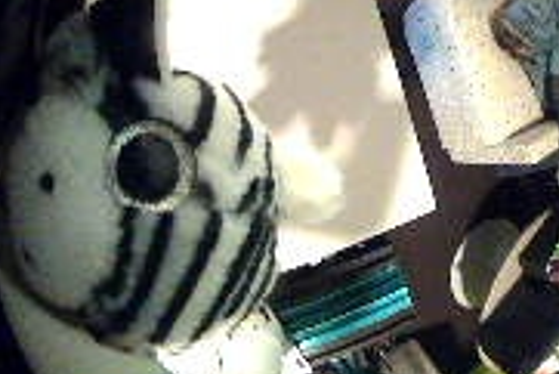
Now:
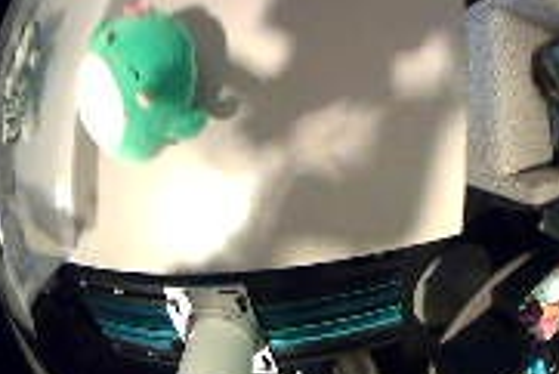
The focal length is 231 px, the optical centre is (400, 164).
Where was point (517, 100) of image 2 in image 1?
[487, 69]
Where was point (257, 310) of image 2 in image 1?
[280, 316]
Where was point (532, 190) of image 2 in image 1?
[526, 150]
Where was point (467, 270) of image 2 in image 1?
[497, 245]
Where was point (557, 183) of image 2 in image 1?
[550, 136]
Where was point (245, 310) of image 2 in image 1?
[269, 318]
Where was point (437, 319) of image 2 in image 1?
[479, 300]
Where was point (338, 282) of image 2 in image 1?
[341, 277]
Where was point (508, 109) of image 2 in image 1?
[480, 81]
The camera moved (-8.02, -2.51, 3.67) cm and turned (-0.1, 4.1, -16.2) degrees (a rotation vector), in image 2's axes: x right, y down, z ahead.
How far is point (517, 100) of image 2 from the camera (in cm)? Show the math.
Same point in image 1: (487, 69)
Lens distortion: too large to triangulate
Depth ≈ 80.5 cm
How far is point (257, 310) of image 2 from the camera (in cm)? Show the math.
Same point in image 1: (280, 316)
Lens distortion: too large to triangulate
Depth ≈ 26.3 cm
